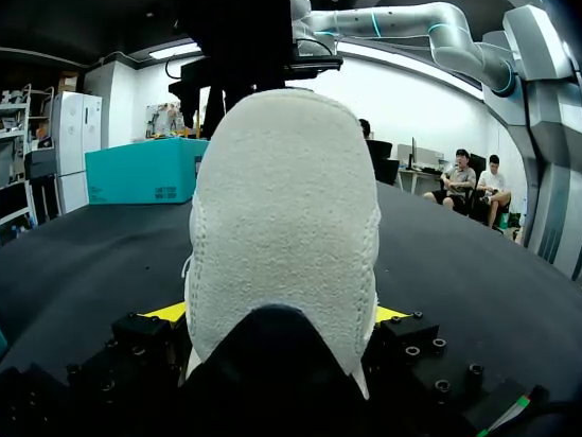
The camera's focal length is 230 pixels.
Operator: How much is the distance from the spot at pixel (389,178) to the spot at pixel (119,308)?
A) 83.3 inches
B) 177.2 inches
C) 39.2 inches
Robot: A
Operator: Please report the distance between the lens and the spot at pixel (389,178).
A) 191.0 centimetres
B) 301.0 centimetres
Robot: A
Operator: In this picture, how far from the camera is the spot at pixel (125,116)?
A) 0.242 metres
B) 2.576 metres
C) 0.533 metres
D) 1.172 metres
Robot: B
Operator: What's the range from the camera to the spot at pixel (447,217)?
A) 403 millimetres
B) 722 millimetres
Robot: A
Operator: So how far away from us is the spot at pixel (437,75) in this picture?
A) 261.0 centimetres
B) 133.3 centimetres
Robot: A
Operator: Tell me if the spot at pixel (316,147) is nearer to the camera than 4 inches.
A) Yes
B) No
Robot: A
